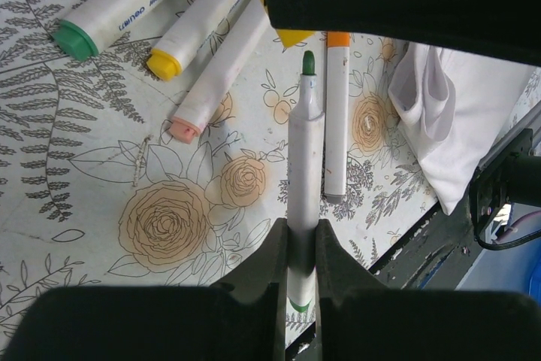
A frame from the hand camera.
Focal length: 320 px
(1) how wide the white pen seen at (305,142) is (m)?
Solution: 0.011
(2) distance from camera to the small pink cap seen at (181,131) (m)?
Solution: 0.130
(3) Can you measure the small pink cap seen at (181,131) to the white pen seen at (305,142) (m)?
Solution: 0.055
